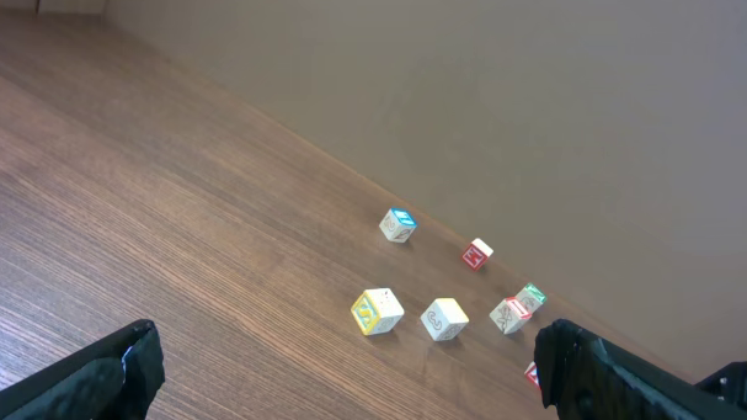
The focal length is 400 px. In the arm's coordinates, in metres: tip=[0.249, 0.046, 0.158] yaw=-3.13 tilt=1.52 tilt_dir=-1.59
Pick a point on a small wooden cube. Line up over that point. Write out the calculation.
Small wooden cube: at (446, 319)
Where the gripper would land: below the image
Offset right in the image ≈ 0.176 m
Offset up in the image ≈ 0.210 m
Image right, in the arm's axes = (cos(yaw), sin(yaw)) = (cos(-3.13), sin(-3.13)) = (-1.000, -0.012)
Image up, in the arm's axes = (-sin(yaw), cos(yaw)) = (0.012, -1.000)
Move = offset right · image right + offset up · image up = 0.176 · (-1.000, -0.012) + 0.210 · (0.012, -1.000) = (-0.173, -0.212) m
New position = tip + move = (0.249, 0.046) + (-0.173, -0.212) = (0.076, -0.166) m
Length of the move = √((-0.173)² + (-0.212)²) = 0.274 m
Lined up to begin with (within 0.02 m)? 0.274 ≥ 0.02, so no
